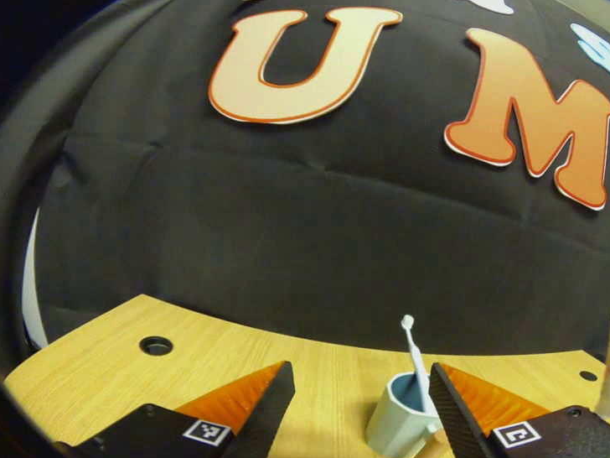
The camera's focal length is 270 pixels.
How far does the point at [411, 367] lie from the point of view of this shot? Tell me briefly. Answer: It's roughly 15.4 inches from the lens.
depth of the desk at pixel [316, 381]
Tell me briefly. Answer: Depth: 13.8 inches.
Given the point at [326, 52] and the pale cup at pixel [398, 427], return the one farther from the camera. Tell me briefly. Answer: The point at [326, 52] is deeper.
